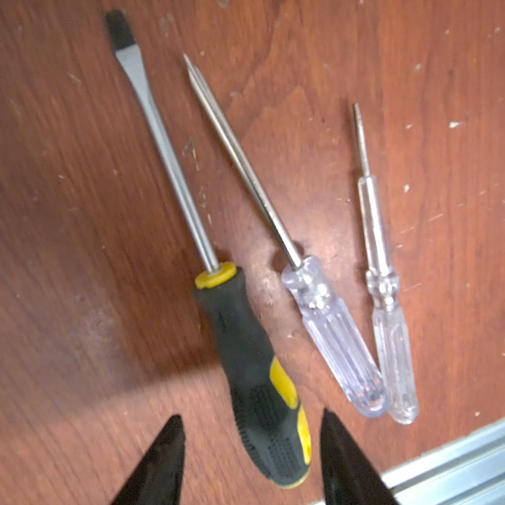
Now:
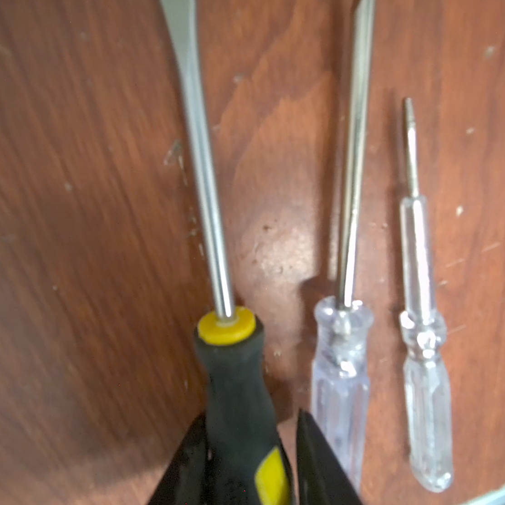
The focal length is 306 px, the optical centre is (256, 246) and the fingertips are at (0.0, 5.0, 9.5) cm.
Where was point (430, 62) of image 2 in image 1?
[373, 77]
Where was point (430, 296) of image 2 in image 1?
[386, 255]
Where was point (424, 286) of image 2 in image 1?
[379, 246]
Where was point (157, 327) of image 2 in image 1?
[177, 279]
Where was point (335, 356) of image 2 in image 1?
[306, 303]
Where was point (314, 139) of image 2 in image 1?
[290, 135]
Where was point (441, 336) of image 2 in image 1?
[395, 283]
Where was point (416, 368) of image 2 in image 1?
[381, 314]
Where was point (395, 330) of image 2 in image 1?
[363, 285]
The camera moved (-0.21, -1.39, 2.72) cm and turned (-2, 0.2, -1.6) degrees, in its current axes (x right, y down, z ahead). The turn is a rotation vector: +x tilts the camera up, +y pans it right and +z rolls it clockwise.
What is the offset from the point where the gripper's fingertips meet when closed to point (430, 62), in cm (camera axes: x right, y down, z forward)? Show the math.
Same point in image 1: (373, 77)
Lens distortion: small
Corrected for the turn = (373, 77) rotated by (2, -0.2, 1.6) degrees = (379, 66)
Parallax in x = 379 − 430 = -51 px
Pixels from centre = 379 − 256 = 123 px
Depth = (focal length × move right − pixels from centre × move ahead) / parallax = (306 × (-0.21) − 123 × 2.72) / (-51) = (-64.26 − 334.56) / (-51) = -398.82 / (-51) = 7.8 cm
Right of the camera ≈ 4.5 cm
Down from the camera ≈ -4.4 cm
Offset = (right, down, depth) − fingertips = (4.5, -4.4, 7.8) − (0.0, 5.0, 9.5) = (4.5, -9.4, -1.7) cm
Is that point where the fingertips would close? no
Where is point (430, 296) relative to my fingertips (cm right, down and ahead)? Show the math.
Same point in image 1: (386, 255)
Lens distortion: small
Corrected for the turn = (386, 255) rotated by (2, -0.2, 1.6) degrees = (385, 248)
Parallax in y = 248 − 296 = -48 px
Pixels from centre = 248 − 246 = 2 px
Depth = (focal length × move down − pixels from centre × move ahead) / parallax = (306 × (-1.39) − 2 × 2.72) / (-48) = (-425.34 − 5.44) / (-48) = -430.78 / (-48) = 9.0 cm
Right of the camera = (x − centre x) × depth / focal length = (430 − 256) × 9.0 / 306 = 5.1 cm
Down from the camera = (y − centre y) × depth / focal length = (296 − 246) × 9.0 / 306 = 1.5 cm
Offset = (right, down, depth) − fingertips = (5.1, 1.5, 9.0) − (0.0, 5.0, 9.5) = (5.1, -3.5, -0.5) cm
Is that point where the fingertips would close? no
